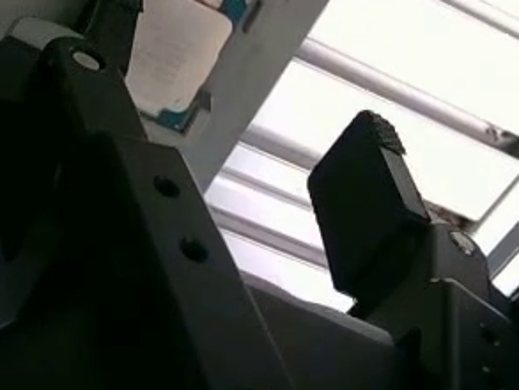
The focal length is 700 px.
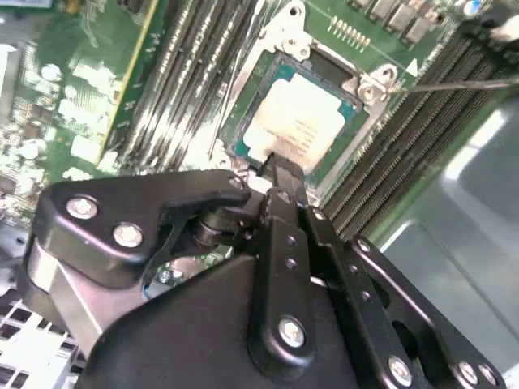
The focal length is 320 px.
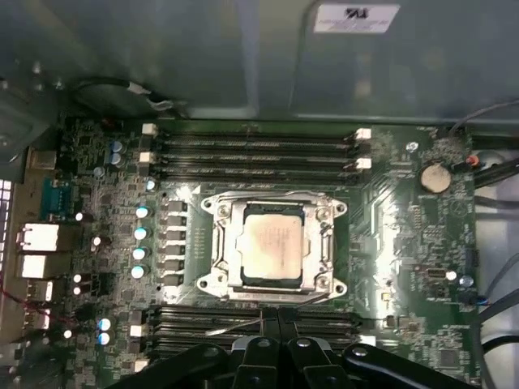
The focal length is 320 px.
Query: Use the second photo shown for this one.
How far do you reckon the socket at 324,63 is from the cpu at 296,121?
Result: Somewhere around 3.2 centimetres.
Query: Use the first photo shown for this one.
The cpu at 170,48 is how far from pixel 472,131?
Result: I get 12.1 centimetres.
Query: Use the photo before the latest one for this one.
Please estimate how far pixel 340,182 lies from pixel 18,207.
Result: The distance is about 20.2 centimetres.
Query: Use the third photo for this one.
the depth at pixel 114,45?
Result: It's 15.6 centimetres away.
